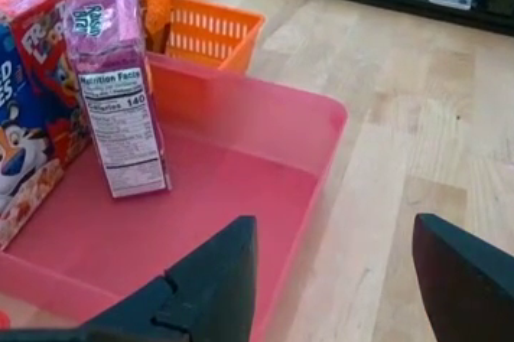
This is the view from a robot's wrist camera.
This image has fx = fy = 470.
1. image from the wrist: is it up or down to get on the purple packet near (104,35)
up
2. image from the wrist: is it up or down to get on the red box near (20,6)
up
3. Tell me how far the end effector's fingertips are from the pink tray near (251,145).
roughly 26.9 cm
4. By how much should the gripper move forward to bring its tips level with the purple packet near (104,35)?
roughly 16.5 cm
5. if the hand moves 47 cm straight ahead, does it still fall short of the red box near (20,6)
(Y/N)
N
